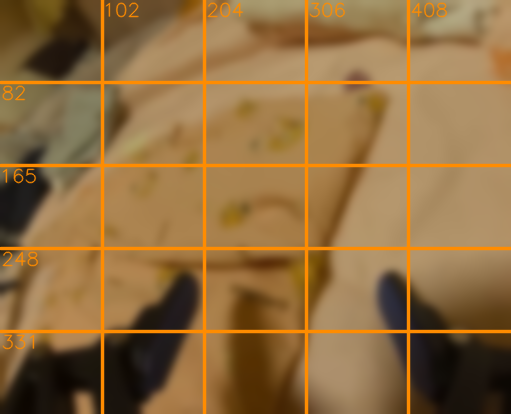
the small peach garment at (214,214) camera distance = 19 cm
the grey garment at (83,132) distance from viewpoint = 58 cm
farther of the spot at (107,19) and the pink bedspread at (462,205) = The spot at (107,19)
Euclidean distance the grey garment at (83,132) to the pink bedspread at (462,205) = 70 cm
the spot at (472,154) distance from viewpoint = 12 cm
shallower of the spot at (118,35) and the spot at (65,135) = The spot at (65,135)
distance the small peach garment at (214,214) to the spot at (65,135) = 67 cm
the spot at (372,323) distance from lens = 11 cm
